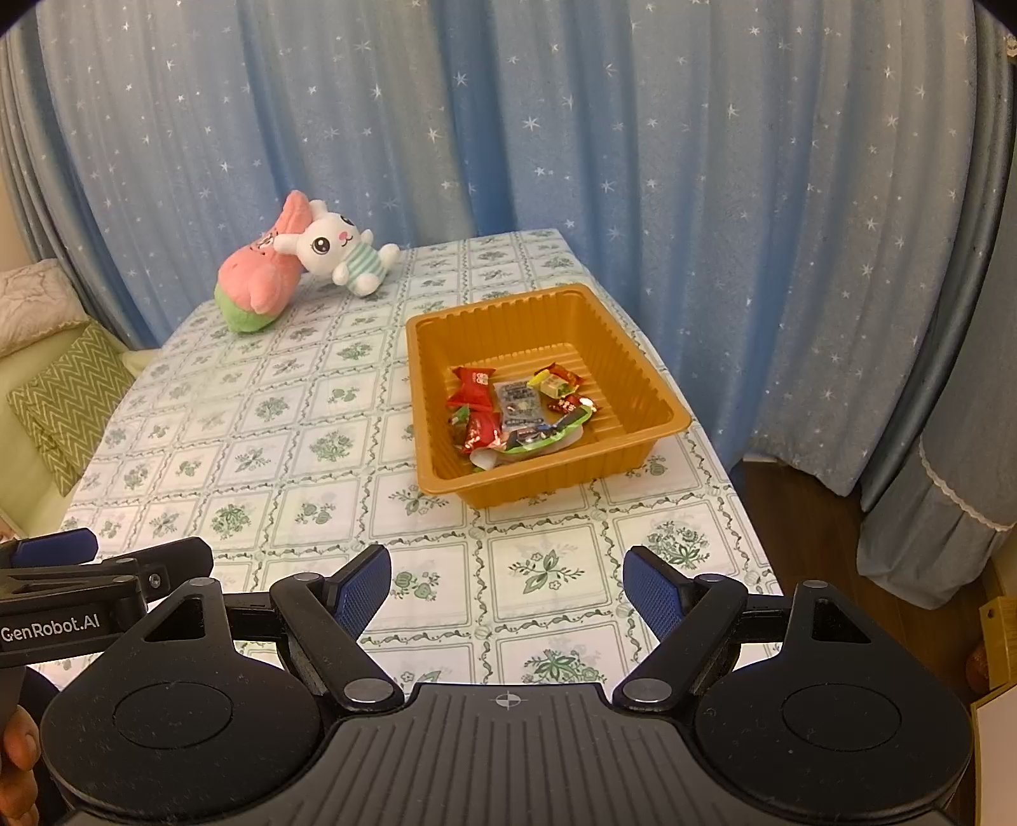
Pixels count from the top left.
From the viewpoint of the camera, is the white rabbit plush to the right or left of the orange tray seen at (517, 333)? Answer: left
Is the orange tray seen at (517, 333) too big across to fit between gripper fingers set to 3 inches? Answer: yes
